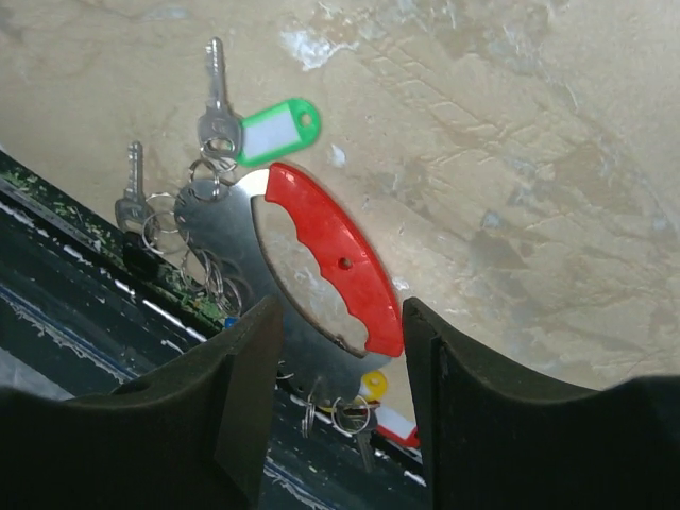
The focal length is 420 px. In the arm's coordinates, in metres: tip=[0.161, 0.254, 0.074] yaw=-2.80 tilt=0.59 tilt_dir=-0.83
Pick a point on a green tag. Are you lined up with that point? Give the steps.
Green tag: at (278, 130)
Where the gripper would land: (377, 248)
Offset right in the picture ≈ -0.048 m
Offset up in the picture ≈ 0.056 m
Picture right, in the arm's axes = (cos(yaw), sin(yaw)) = (cos(-2.80), sin(-2.80)) = (-0.942, -0.335)
Picture up, in the arm's axes = (-sin(yaw), cos(yaw)) = (0.335, -0.942)
Move = offset right · picture right + offset up · picture up = -0.048 · (-0.942, -0.335) + 0.056 · (0.335, -0.942) = (0.064, -0.037) m
Goal = tip + move = (0.161, 0.254) + (0.064, -0.037) = (0.225, 0.217) m
Distance to move = √(0.064² + (-0.037)²) = 0.074 m
Lined up (within 0.02 m)? 0.074 ≥ 0.02, so no
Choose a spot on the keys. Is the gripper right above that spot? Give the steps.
Keys: at (216, 80)
Where the gripper would land: (377, 248)
Offset right in the picture ≈ -0.078 m
Offset up in the picture ≈ 0.079 m
Picture right, in the arm's axes = (cos(yaw), sin(yaw)) = (cos(-2.80), sin(-2.80)) = (-0.942, -0.335)
Picture up, in the arm's axes = (-sin(yaw), cos(yaw)) = (0.335, -0.942)
Move = offset right · picture right + offset up · picture up = -0.078 · (-0.942, -0.335) + 0.079 · (0.335, -0.942) = (0.100, -0.048) m
Goal = tip + move = (0.161, 0.254) + (0.100, -0.048) = (0.261, 0.206) m
Distance to move = √(0.100² + (-0.048)²) = 0.111 m
Lined up (within 0.02 m)? 0.111 ≥ 0.02, so no
